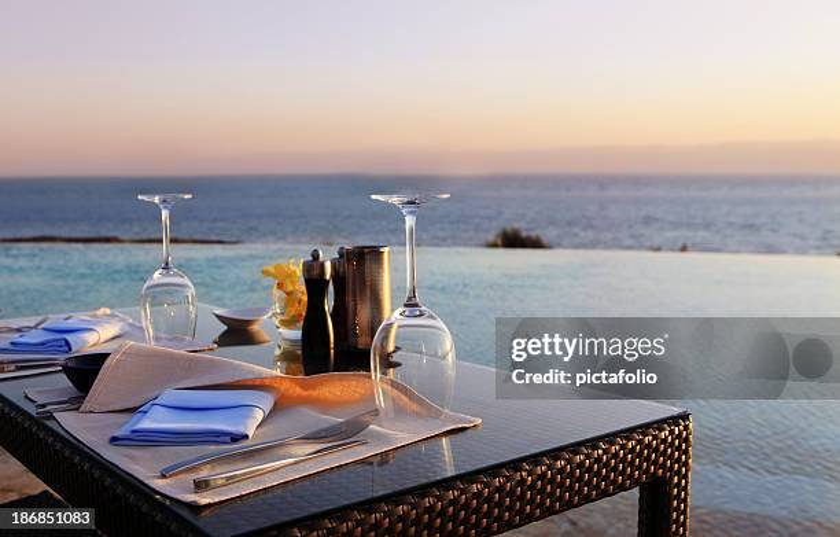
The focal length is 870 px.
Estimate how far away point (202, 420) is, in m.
1.056
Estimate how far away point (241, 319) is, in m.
1.977
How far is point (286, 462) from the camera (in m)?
0.888
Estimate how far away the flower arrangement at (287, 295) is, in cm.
179.2
